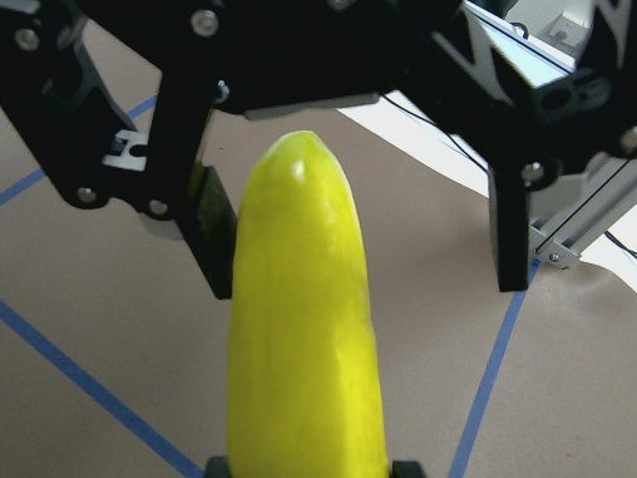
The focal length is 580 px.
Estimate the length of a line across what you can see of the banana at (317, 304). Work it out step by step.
Actual size ≈ 3.7 cm
Edge pixels: (231, 304), (369, 304)
Size in the image = 369 − 231 = 138 px
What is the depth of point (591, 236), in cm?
54.1
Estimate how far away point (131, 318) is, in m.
0.426
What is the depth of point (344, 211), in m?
0.169
